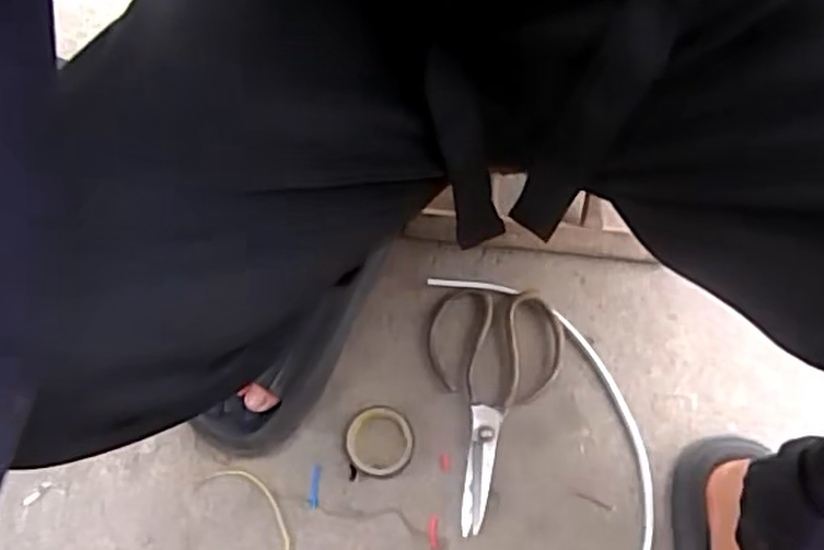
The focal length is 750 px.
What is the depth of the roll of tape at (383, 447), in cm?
64.1
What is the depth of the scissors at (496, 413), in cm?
64.5
